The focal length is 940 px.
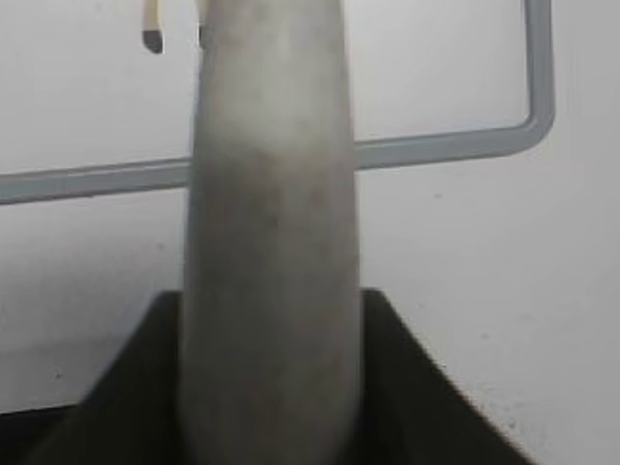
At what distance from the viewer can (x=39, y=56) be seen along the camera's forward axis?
26.6 cm

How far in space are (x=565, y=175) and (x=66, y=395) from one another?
6.62 inches

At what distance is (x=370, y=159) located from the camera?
0.281 meters

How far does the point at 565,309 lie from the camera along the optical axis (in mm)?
301

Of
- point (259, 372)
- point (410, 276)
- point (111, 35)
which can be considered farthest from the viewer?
point (410, 276)

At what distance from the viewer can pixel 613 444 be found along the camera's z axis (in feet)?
1.022

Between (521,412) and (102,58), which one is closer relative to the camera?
(102,58)

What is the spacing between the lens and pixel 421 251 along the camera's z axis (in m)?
0.294

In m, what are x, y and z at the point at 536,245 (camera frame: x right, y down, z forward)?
(0.071, 0.004, 0.296)

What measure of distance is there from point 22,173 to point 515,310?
0.515 ft

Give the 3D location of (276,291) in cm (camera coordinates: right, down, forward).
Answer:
(-0.3, 0.6, 9.2)

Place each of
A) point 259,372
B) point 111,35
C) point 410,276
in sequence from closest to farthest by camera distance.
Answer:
1. point 259,372
2. point 111,35
3. point 410,276

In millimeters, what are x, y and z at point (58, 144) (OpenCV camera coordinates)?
(-74, -26, 271)

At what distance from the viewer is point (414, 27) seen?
0.904ft

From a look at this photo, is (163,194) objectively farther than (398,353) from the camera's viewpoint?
Yes

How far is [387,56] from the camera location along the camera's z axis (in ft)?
0.906

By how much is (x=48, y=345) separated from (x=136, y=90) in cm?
8.3

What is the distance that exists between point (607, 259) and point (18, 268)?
0.596ft

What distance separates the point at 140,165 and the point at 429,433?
0.202 m

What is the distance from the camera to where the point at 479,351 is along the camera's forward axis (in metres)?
0.302

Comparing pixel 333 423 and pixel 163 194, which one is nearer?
pixel 333 423

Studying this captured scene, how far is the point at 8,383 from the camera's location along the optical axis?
0.949 feet

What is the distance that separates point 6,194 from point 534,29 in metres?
0.164
